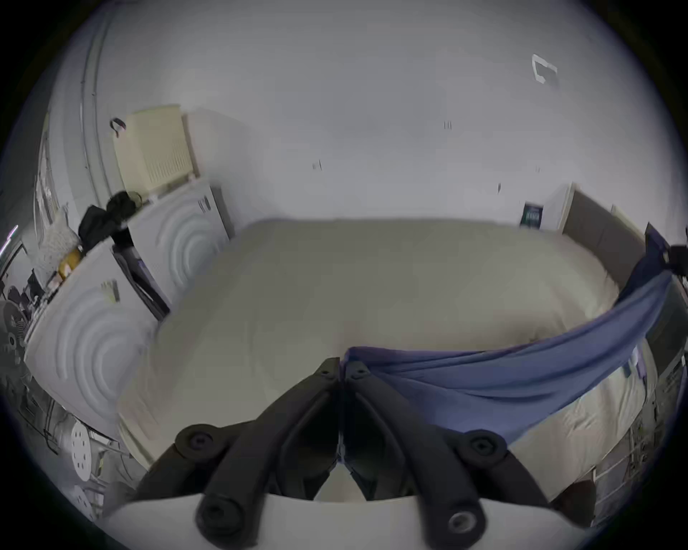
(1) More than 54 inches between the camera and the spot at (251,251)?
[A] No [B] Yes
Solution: A
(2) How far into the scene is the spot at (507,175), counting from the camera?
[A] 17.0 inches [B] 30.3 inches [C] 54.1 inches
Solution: B
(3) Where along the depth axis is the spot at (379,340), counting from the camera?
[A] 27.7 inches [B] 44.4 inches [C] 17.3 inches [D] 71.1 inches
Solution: C
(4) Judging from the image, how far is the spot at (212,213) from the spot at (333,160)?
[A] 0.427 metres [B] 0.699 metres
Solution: B
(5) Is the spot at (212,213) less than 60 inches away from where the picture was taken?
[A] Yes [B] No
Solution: A
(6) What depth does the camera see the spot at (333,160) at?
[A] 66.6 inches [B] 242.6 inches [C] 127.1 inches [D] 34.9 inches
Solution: D
